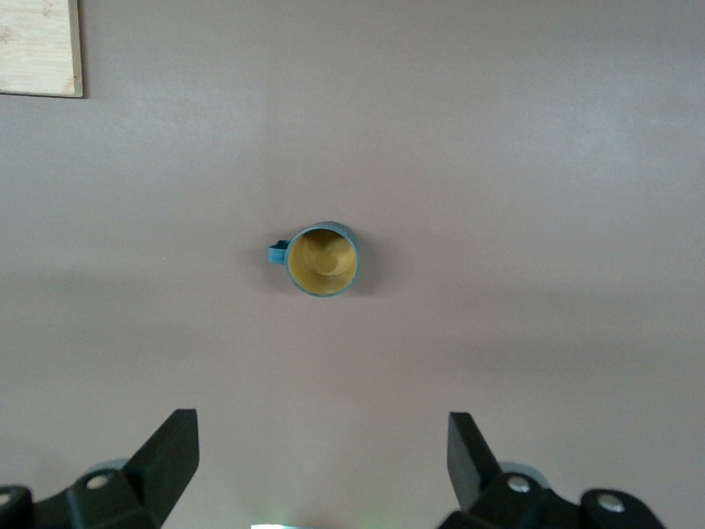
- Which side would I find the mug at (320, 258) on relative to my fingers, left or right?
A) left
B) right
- A
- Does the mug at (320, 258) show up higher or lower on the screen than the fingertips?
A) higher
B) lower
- A
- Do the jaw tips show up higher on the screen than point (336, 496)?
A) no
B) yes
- B
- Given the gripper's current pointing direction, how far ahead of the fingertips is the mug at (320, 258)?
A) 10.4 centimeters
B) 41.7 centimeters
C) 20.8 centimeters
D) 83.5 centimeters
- B
